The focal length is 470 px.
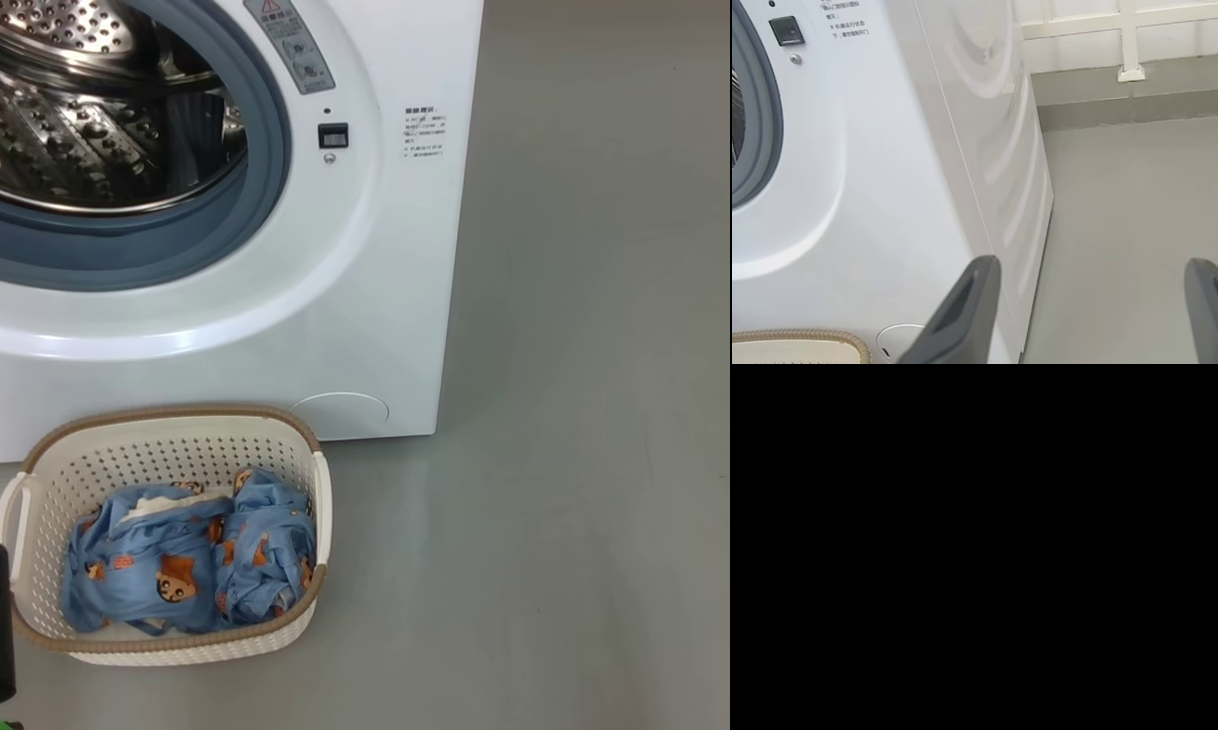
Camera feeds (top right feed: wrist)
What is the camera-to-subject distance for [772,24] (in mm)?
410

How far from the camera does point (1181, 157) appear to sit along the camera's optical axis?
3.080 feet

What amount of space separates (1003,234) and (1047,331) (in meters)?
0.175

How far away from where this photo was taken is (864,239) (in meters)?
0.501

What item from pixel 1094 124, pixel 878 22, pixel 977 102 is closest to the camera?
pixel 878 22

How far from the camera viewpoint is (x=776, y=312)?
60.3 centimetres

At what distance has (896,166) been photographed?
44.1 centimetres

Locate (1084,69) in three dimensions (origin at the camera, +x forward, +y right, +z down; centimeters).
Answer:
(125.5, 29.2, -30.6)

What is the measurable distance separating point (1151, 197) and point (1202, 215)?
0.110m

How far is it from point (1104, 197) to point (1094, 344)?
0.348 meters

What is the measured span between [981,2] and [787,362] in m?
0.487

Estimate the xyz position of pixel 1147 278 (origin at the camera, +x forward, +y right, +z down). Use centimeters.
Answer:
(68.1, 25.8, 14.8)

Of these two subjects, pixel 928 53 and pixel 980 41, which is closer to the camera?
pixel 928 53

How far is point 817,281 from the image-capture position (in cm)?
55.4

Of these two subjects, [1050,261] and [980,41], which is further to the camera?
[1050,261]

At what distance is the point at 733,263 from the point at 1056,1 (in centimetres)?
89.4

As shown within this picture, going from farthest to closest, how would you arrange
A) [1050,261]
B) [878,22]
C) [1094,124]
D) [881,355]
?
[1094,124], [1050,261], [881,355], [878,22]

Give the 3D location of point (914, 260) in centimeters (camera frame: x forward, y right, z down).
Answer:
(50.2, -5.8, 8.0)

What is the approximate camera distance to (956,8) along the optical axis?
0.483m

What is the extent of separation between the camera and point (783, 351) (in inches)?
24.21

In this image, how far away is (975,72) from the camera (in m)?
0.522

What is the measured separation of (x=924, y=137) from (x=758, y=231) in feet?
0.809

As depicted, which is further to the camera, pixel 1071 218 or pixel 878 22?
pixel 1071 218
